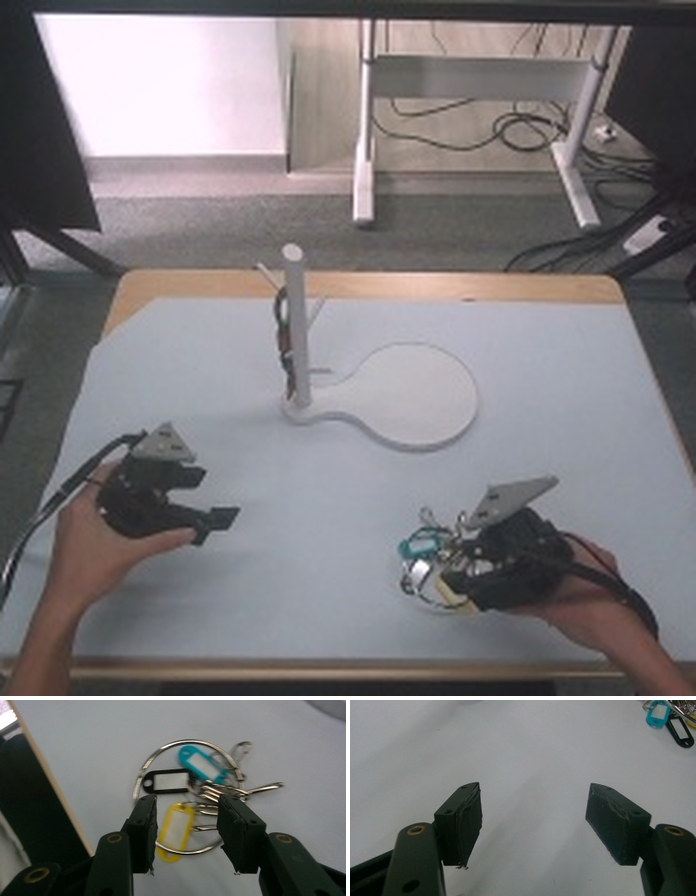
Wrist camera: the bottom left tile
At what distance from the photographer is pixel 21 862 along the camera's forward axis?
0.740ft

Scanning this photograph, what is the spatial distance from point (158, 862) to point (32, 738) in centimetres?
18.1

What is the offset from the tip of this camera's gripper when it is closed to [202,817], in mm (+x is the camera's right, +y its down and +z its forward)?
(15, 9, 31)

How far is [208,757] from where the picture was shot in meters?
0.158

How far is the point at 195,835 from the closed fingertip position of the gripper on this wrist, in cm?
3.9

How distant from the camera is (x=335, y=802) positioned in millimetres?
144

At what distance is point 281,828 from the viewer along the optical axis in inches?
5.62

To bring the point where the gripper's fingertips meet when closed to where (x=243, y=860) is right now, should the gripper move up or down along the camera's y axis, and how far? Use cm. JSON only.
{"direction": "down", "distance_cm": 1.9}

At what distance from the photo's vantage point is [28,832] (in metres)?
0.238

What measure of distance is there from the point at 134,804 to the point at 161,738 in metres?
0.068

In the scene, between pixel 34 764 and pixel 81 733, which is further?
pixel 34 764

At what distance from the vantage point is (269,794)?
15.0cm

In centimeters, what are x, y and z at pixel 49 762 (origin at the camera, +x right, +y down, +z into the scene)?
(-12.1, -3.5, 17.3)

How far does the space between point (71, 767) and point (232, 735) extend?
6.16 inches

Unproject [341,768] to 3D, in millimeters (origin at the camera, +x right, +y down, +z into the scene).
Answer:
(144, -25, 151)

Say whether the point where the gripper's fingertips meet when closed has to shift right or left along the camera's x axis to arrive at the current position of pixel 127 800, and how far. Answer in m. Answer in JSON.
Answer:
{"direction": "left", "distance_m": 0.049}

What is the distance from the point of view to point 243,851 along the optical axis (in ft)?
0.236

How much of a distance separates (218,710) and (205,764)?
62 mm

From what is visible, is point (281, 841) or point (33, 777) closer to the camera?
point (281, 841)

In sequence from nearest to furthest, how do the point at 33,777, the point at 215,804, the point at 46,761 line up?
the point at 215,804, the point at 46,761, the point at 33,777

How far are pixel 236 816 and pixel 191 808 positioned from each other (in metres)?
0.069

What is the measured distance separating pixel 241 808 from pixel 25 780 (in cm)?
30.3

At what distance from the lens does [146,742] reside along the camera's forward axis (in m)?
0.171

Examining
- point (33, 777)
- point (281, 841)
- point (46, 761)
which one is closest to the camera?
point (281, 841)

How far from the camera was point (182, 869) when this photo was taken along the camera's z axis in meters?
0.141

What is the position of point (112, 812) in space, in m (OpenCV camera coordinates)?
(-0.052, 0.014, 0.156)

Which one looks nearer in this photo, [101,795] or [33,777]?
[101,795]
